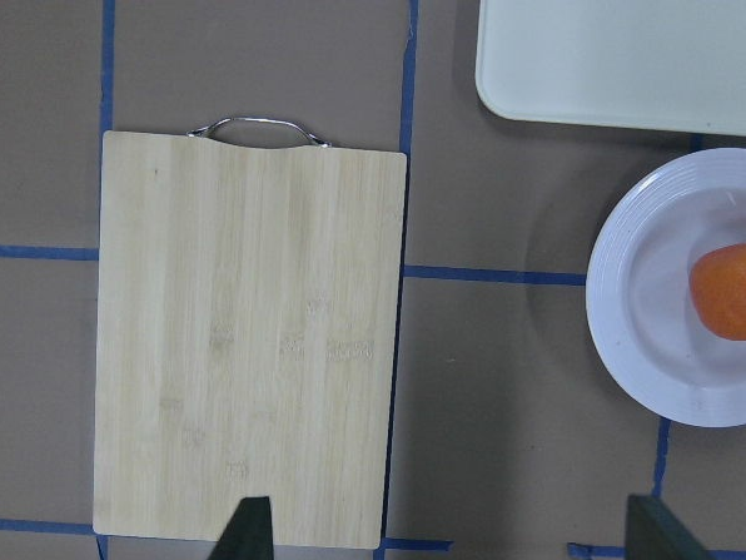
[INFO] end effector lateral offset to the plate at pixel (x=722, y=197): right: 24.6 cm
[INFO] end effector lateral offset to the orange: right: 23.8 cm
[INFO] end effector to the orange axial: 26.8 cm
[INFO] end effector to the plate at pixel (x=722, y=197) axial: 31.4 cm
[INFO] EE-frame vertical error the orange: up: 4.4 cm
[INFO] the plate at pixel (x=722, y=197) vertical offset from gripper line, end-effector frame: up: 10.9 cm
